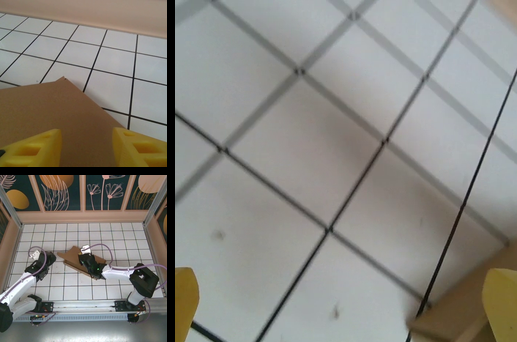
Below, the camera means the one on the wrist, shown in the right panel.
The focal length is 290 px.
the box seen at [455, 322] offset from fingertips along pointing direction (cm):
7
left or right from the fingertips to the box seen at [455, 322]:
right
